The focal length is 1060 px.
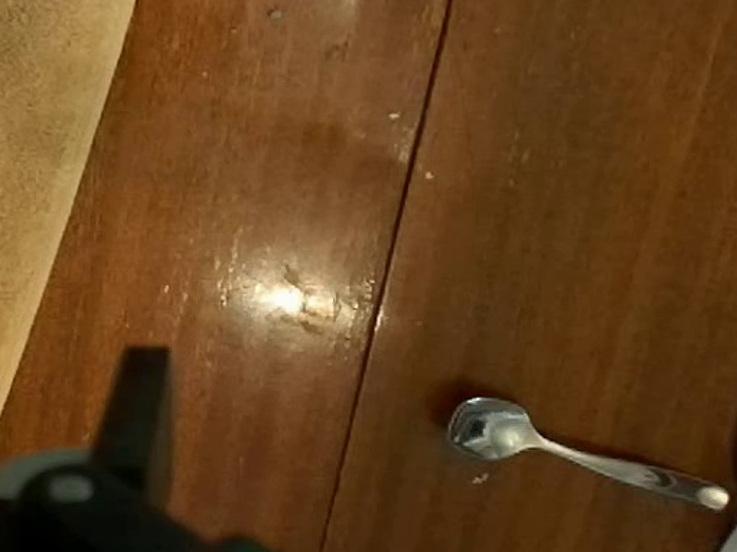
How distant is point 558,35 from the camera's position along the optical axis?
603 mm

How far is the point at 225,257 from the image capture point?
58.7 cm

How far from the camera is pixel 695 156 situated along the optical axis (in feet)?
2.119

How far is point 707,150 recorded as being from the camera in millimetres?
646

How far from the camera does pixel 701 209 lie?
0.656 meters

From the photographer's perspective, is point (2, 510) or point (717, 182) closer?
point (2, 510)

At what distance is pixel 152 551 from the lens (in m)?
0.099

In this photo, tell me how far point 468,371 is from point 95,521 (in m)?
0.545

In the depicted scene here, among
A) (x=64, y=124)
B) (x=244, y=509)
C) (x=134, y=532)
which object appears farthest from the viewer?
(x=244, y=509)

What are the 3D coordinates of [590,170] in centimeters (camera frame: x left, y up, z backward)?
(-12.6, 6.1, -63.1)

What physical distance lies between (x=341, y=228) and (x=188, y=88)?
0.117 m

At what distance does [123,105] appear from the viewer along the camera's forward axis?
0.550 metres

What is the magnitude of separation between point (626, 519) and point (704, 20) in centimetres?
31.1

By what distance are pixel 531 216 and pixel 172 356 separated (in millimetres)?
223

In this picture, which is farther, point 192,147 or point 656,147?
point 656,147

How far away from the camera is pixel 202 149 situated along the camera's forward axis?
1.861 ft

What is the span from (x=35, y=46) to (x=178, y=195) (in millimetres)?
108

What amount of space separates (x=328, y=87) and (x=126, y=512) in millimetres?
485

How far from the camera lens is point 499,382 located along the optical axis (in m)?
0.652

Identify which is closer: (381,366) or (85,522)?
(85,522)

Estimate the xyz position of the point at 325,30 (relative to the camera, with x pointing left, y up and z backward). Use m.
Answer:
(0.024, 0.132, -0.568)

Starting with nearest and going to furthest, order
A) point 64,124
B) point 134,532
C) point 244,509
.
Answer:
1. point 134,532
2. point 64,124
3. point 244,509

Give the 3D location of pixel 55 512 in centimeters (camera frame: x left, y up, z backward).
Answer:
(3.3, -2.5, -10.7)
